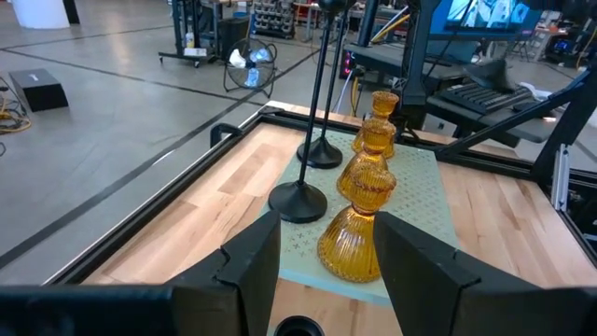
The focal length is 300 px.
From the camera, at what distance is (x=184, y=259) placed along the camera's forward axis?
41.1cm

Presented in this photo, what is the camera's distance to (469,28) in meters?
0.884

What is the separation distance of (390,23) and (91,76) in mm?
3026

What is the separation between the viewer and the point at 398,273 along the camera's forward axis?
0.279 feet

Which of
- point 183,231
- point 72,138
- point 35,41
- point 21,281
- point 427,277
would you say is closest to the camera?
point 427,277

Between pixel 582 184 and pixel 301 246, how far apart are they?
0.699 metres

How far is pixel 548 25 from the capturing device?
325.8 cm

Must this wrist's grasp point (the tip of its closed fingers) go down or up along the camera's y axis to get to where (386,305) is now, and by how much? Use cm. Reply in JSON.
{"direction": "down", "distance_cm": 9.7}

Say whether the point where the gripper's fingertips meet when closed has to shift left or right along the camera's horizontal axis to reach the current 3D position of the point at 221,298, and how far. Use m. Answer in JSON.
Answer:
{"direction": "left", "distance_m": 0.023}

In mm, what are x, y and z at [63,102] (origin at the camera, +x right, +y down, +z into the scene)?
(-1863, -541, 2342)

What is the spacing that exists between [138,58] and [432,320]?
3.951 metres

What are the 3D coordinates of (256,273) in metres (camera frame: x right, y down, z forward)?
(-0.010, 0.024, 0.070)

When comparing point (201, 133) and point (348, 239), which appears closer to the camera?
point (348, 239)

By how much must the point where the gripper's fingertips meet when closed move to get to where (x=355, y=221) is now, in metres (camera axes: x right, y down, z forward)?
(0.037, 0.024, 0.148)

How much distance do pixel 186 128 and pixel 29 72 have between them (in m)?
1.361

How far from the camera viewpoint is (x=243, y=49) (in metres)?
2.477

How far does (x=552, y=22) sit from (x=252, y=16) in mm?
3202

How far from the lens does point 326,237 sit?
0.916ft

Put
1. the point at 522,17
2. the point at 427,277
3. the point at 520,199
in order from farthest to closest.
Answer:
the point at 522,17, the point at 520,199, the point at 427,277

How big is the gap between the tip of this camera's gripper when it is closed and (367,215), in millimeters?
153

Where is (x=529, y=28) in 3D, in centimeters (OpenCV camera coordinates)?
(76.4, -47.7, 99.7)

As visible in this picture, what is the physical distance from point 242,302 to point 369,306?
1.202ft

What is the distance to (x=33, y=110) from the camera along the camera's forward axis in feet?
7.425

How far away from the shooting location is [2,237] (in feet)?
4.545

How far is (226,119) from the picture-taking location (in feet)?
8.347

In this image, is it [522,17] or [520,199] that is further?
[522,17]
